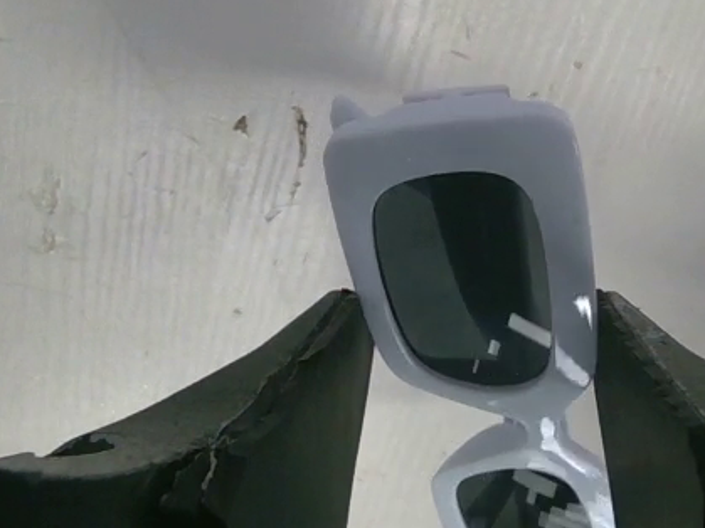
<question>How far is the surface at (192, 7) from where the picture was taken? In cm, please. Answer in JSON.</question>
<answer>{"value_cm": 18.9}</answer>
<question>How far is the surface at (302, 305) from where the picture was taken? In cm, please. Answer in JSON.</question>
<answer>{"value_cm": 23.8}</answer>
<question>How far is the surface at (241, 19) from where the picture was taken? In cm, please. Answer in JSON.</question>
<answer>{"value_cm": 19.2}</answer>
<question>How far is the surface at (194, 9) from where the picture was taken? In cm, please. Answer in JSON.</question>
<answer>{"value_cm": 18.9}</answer>
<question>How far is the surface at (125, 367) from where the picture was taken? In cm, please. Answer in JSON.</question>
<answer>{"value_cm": 23.7}</answer>
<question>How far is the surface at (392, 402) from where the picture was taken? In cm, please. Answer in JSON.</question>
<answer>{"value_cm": 26.6}</answer>
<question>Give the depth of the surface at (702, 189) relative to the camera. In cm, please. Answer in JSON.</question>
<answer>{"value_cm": 24.6}</answer>
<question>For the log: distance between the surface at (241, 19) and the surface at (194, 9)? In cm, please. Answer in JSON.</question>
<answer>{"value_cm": 1.1}</answer>
